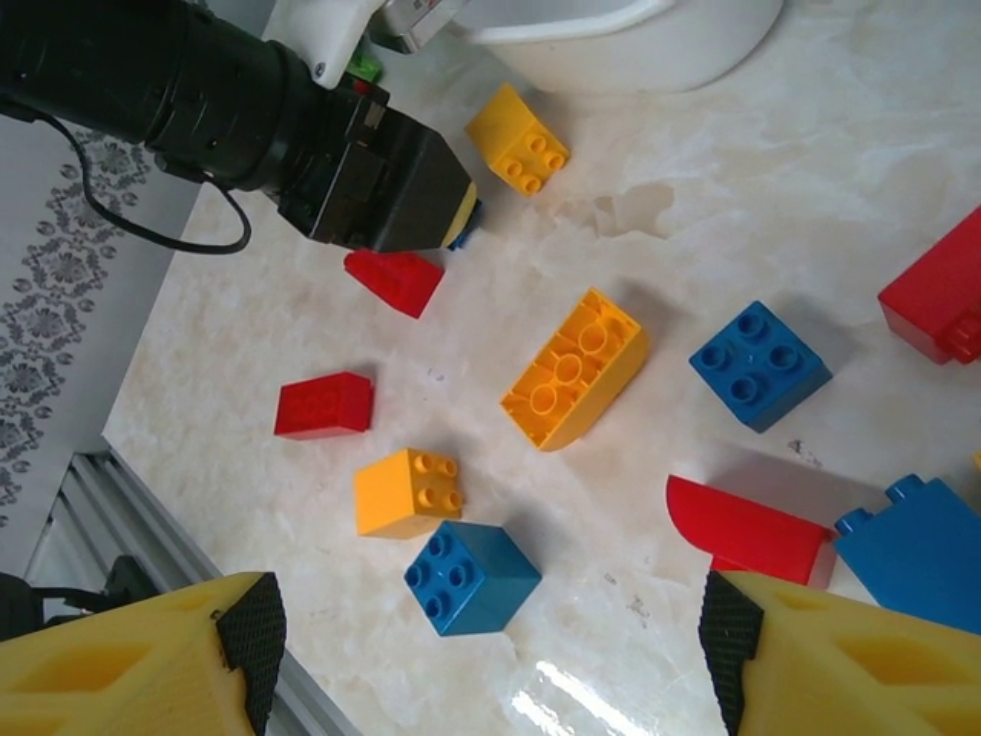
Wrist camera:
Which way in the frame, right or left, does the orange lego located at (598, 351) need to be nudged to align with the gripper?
left

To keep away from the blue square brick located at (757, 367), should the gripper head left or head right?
left

